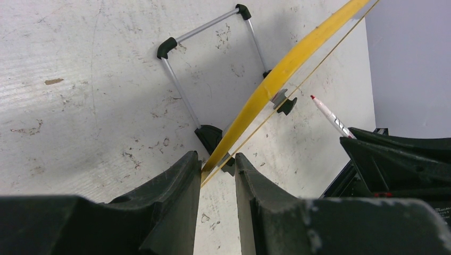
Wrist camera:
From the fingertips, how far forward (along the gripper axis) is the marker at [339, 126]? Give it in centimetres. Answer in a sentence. Looking down the gripper's axis, the fingertips are behind the marker at [339, 126] by 10.2 cm.
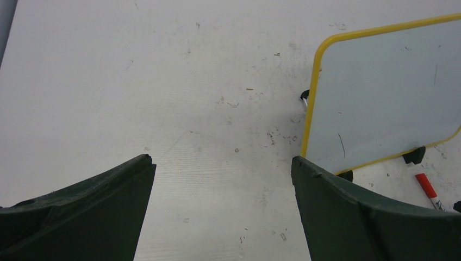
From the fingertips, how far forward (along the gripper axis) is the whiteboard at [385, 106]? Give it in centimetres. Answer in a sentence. Looking down the gripper's axis, the fingertips are behind the whiteboard at [385, 106] by 13.6 cm.
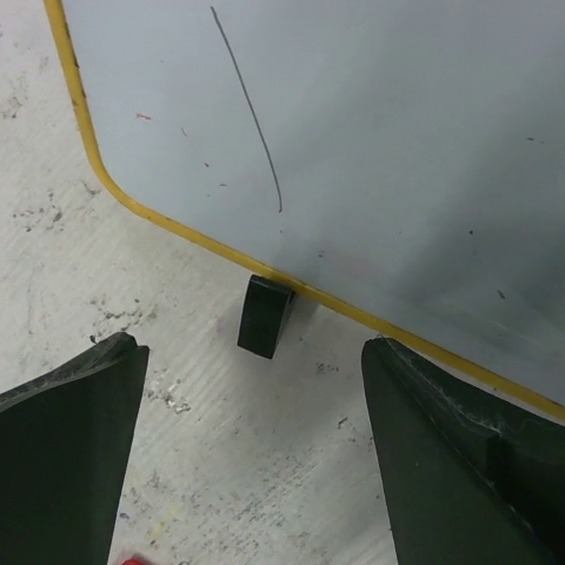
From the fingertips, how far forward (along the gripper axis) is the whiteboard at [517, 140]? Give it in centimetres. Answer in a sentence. Looking down the gripper's axis, the fingertips are behind the whiteboard at [517, 140] by 0.6 cm.
